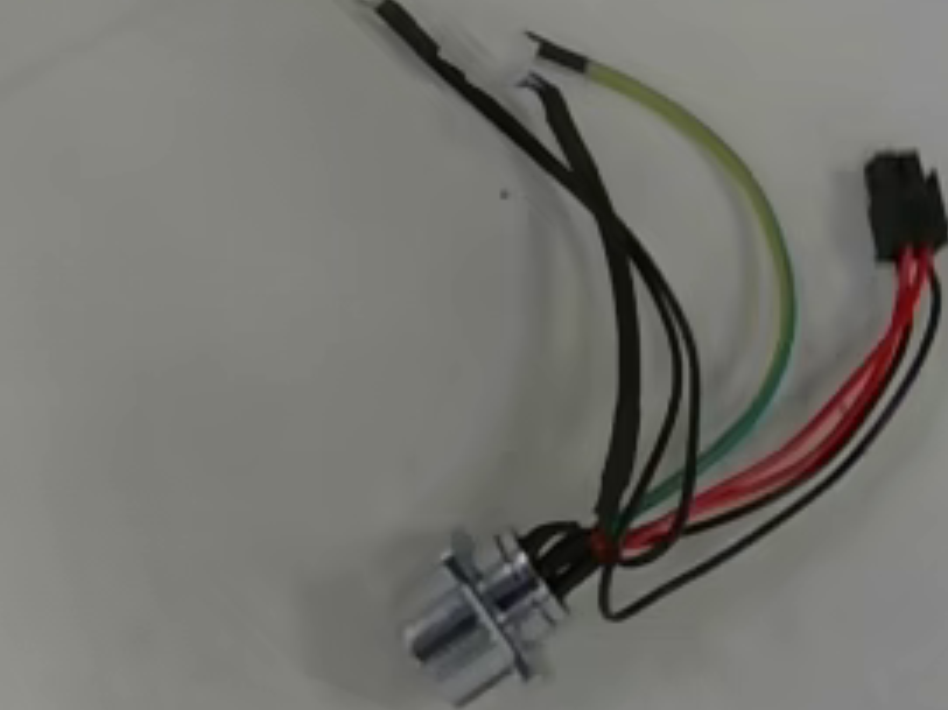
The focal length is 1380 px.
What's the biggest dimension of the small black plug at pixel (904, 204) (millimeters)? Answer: My estimate is 26 mm.
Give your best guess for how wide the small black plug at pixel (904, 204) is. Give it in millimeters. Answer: Maybe 19 mm.
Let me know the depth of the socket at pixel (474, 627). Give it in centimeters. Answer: Its depth is about 28.9 cm.
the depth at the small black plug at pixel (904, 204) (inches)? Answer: Around 13.2 in.
